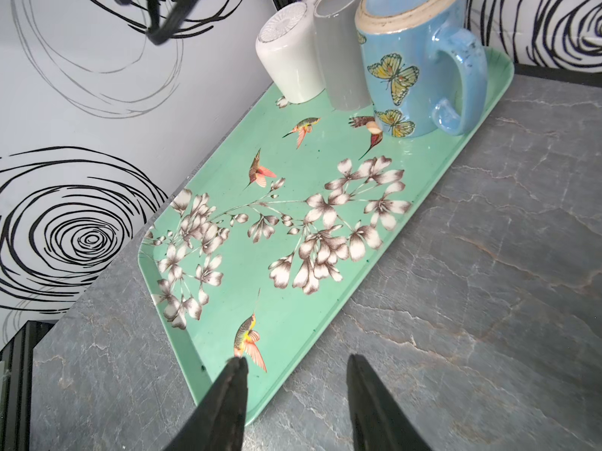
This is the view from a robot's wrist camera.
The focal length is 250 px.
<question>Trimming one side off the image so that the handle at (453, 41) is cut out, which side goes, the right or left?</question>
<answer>right</answer>
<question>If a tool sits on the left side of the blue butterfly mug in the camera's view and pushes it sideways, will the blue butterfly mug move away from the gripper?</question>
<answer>yes</answer>
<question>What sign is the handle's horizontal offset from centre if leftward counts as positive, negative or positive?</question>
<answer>negative</answer>
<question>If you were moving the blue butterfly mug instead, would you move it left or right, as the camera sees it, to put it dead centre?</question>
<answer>left</answer>
